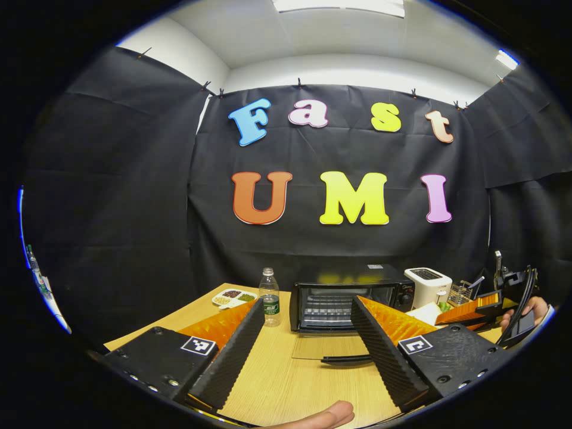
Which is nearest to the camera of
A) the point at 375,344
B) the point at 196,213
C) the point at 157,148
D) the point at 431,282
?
the point at 375,344

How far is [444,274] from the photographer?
0.668 meters

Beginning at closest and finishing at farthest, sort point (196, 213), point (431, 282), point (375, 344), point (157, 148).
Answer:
point (375, 344)
point (431, 282)
point (157, 148)
point (196, 213)

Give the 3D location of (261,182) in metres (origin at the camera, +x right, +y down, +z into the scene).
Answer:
(-0.126, -0.184, 0.940)

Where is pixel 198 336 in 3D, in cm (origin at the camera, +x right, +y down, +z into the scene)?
(-5.1, 7.4, 7.5)

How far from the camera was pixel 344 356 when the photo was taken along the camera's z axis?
1.025 ft

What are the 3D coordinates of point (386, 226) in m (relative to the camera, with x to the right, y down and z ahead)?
(0.475, 0.065, 0.815)

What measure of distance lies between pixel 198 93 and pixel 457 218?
1.680m

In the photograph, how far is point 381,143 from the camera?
0.864 metres

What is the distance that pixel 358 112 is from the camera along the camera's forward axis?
89.5cm

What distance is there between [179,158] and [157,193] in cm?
23.4

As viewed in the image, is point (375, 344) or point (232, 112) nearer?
point (375, 344)

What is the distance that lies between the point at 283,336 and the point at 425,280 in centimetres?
45.6

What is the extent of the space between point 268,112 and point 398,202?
908mm

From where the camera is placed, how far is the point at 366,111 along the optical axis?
88.3 cm

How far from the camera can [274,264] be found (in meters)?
0.889

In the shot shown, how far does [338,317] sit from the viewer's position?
0.451 meters

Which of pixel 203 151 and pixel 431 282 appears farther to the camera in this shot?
pixel 203 151

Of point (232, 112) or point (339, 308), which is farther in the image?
point (232, 112)

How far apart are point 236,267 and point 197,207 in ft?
1.332

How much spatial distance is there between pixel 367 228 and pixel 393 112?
32.06 inches

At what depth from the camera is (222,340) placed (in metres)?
0.077

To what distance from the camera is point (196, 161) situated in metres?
0.951
